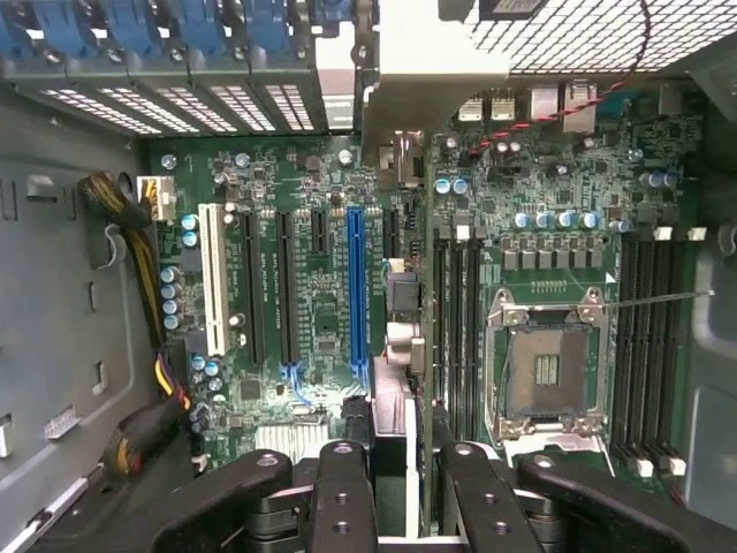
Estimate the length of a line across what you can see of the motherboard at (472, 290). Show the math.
Physical size ≈ 31.4 cm
Edges: (163, 297), (689, 286)
Size in the image = √((689 - 163)² + (297 - 286)²) = 526 px
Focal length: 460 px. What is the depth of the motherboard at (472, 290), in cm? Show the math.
Depth = focal length · physical size / size in the image = 460 · 31.4 / 526 = 27.5 cm
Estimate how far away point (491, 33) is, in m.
0.173
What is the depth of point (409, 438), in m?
0.115
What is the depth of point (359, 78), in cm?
16.2
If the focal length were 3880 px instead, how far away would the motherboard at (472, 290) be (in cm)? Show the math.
Depth = focal length · physical size / size in the image = 3880 · 31.4 / 526 = 231.6 cm
